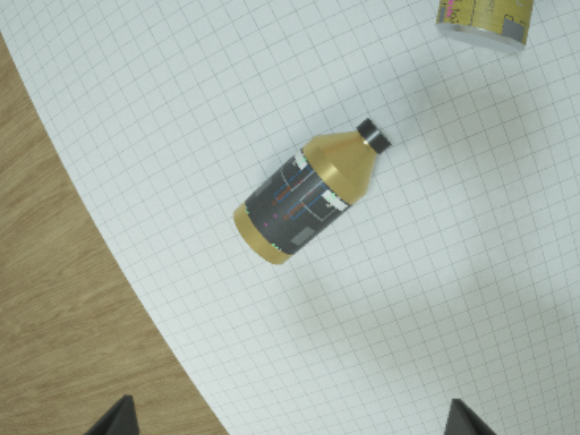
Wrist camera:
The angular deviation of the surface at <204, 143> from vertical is 90°.
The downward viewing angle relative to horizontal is 71°.
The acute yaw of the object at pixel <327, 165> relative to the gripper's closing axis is 45°.
